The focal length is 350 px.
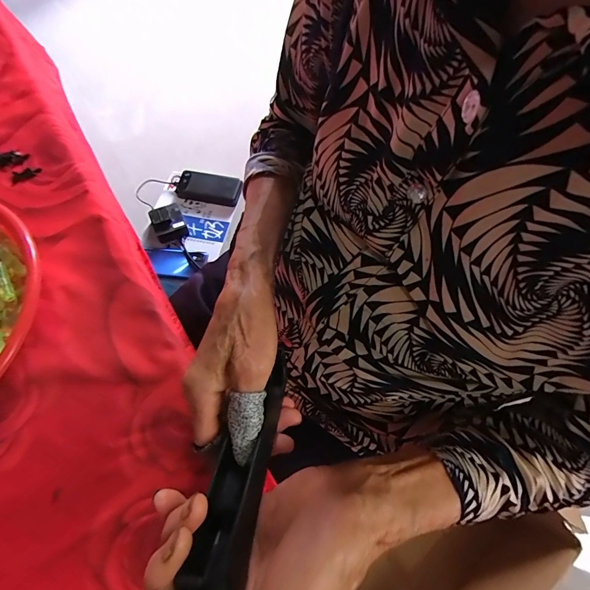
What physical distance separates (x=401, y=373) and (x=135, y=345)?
0.23 metres

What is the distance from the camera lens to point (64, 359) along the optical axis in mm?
299

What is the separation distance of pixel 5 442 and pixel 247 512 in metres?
0.21

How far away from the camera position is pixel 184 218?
0.83 metres

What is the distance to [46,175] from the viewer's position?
14.85 inches

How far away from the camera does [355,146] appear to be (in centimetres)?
22.8

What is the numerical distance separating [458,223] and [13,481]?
35.7cm

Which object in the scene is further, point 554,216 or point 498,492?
point 498,492

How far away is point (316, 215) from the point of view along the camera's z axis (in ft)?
0.97

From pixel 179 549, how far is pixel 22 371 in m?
0.22

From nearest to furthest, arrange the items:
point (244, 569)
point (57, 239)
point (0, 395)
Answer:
point (244, 569) → point (0, 395) → point (57, 239)

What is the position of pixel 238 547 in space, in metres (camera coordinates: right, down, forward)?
(-0.031, 0.139, 0.191)

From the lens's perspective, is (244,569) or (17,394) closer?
(244,569)

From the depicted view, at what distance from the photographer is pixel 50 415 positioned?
0.28 meters

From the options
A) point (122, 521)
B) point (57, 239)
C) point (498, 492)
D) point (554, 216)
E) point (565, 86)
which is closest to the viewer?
point (565, 86)

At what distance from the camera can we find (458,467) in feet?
0.71

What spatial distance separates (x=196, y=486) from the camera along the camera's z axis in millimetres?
261

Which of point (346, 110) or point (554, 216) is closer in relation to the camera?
point (554, 216)

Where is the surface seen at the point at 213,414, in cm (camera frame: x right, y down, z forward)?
(-5.2, 7.7, 22.3)

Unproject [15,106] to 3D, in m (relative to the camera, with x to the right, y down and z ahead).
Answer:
(-0.340, -0.229, 0.424)

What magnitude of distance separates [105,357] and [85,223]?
5.64 inches

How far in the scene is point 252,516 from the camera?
0.20 metres

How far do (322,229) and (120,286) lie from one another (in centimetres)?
19.3
